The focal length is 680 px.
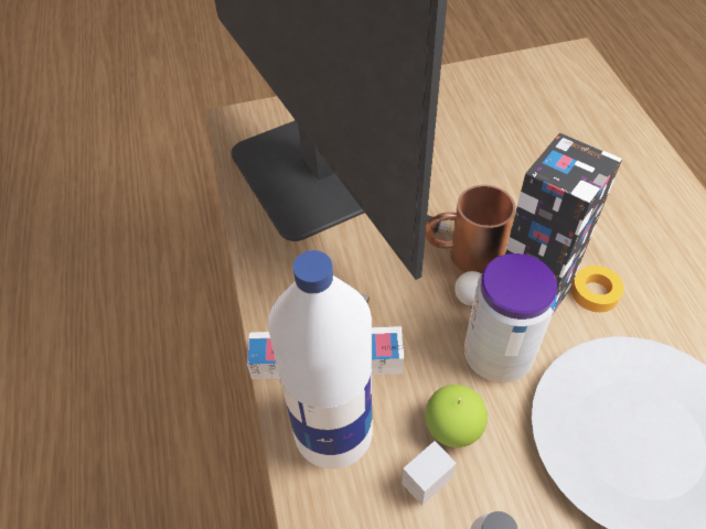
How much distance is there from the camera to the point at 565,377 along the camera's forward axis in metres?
0.779

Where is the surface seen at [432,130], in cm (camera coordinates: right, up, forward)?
(6.9, 11.6, 59.0)

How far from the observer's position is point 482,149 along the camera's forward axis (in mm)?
1026

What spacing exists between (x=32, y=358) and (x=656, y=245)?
1362 mm

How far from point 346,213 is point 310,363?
0.423 metres

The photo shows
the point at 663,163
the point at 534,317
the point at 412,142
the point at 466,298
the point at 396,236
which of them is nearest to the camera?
the point at 412,142

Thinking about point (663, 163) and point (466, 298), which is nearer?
point (466, 298)

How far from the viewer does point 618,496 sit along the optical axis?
70.6 cm

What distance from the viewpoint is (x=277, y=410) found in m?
0.779

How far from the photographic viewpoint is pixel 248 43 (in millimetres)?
981

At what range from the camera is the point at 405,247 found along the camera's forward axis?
29.49 inches

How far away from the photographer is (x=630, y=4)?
235.5cm

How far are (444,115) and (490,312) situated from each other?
473 mm

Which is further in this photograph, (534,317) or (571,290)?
(571,290)

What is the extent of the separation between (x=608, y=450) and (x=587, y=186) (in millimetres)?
290

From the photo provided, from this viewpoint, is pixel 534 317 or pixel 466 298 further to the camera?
pixel 466 298

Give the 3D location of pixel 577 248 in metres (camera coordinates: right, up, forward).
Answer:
(0.240, 0.017, 0.734)

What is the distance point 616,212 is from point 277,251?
0.468 m

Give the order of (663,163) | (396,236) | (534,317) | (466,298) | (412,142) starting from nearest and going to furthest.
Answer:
(412,142) < (534,317) < (396,236) < (466,298) < (663,163)

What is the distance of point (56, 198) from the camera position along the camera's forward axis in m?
1.887

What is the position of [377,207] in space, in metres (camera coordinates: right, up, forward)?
(0.028, 0.065, 0.776)

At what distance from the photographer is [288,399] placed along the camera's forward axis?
0.639m

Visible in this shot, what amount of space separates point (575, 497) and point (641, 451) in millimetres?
101
